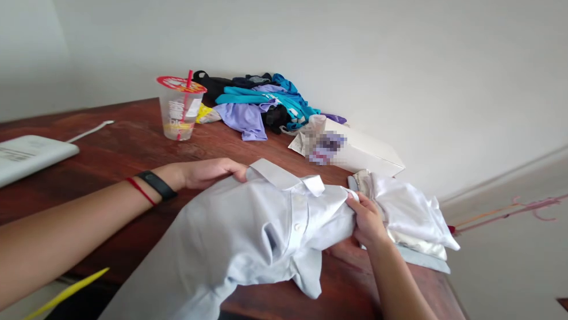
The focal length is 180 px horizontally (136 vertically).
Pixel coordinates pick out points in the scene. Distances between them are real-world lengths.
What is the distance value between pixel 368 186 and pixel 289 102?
531 millimetres

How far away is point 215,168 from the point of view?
0.290m

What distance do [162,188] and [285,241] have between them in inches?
7.99

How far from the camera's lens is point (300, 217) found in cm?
25.3

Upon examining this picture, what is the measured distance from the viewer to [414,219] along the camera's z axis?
1.304 ft

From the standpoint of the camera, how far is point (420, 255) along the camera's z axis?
41.2 centimetres

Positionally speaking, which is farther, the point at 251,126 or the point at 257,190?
the point at 251,126

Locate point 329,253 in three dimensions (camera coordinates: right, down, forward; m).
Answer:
(0.093, 0.248, 0.356)

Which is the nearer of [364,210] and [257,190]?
[257,190]

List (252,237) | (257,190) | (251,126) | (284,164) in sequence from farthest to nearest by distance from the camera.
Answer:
(251,126)
(284,164)
(257,190)
(252,237)

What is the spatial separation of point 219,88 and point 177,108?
0.338m

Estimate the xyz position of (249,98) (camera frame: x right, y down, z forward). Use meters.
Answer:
(-0.125, -0.298, 0.660)

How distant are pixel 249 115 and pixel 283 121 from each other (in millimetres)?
134

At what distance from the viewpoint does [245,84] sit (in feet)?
2.472

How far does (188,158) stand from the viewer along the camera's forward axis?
45.0cm

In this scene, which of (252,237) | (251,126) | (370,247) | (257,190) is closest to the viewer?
(252,237)

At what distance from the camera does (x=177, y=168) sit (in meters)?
0.288

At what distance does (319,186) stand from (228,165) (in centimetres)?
16.8

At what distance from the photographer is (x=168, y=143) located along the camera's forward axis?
465 mm

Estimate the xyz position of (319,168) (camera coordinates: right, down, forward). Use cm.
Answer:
(12.7, 4.0, 61.2)

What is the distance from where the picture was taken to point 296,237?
9.53 inches

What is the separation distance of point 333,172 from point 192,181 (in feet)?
1.474

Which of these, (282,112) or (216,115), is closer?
(216,115)
